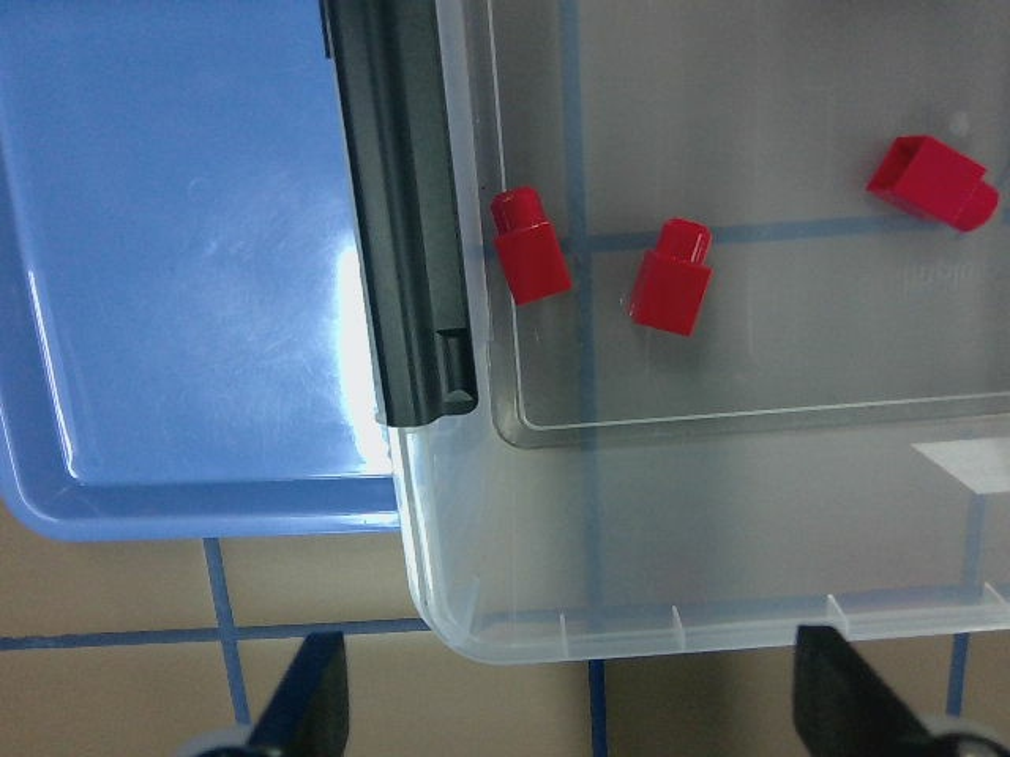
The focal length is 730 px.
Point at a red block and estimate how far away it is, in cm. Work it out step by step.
Position in the image: (674, 276)
Edges: (657, 329), (691, 221)
Apparent span = sqrt((691 - 657)^2 + (329 - 221)^2) = 113 px
True span: about 5.9 cm
Distance from the camera = focal length * true span / apparent span = 730 * 5.9 / 113 = 38.1 cm
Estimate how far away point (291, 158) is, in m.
0.398
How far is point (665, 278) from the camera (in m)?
0.375
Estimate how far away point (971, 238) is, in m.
0.406
